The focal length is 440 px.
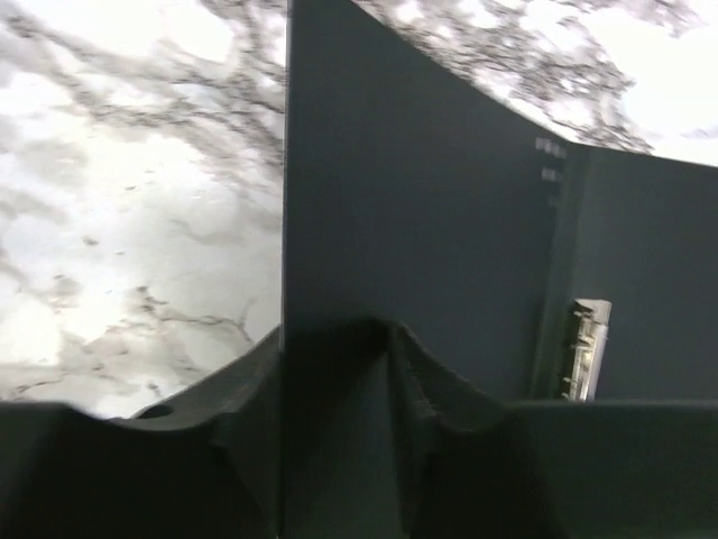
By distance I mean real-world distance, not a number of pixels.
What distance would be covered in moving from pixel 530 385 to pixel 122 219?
267mm

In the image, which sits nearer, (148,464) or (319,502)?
(148,464)

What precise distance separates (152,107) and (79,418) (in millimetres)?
210

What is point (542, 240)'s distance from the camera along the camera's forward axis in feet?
0.88

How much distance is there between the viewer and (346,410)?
0.14 meters

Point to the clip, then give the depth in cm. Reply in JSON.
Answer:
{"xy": [585, 348], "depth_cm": 29.6}

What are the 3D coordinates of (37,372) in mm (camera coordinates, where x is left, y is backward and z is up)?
(162, -217, -49)

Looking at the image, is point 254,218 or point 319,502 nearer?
point 319,502

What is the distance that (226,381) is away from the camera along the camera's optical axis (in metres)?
0.09

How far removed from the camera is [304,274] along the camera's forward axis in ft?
0.38

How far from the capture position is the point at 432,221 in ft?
0.56

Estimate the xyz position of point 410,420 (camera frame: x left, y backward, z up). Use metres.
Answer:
(-0.009, -0.082, -0.027)

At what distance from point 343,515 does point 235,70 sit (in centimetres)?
20.4

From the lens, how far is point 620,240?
296 millimetres

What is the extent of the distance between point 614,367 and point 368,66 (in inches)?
11.41

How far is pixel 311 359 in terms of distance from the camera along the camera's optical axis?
12.1cm

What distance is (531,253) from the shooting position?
0.26m

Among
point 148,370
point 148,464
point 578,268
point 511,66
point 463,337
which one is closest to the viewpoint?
point 148,464
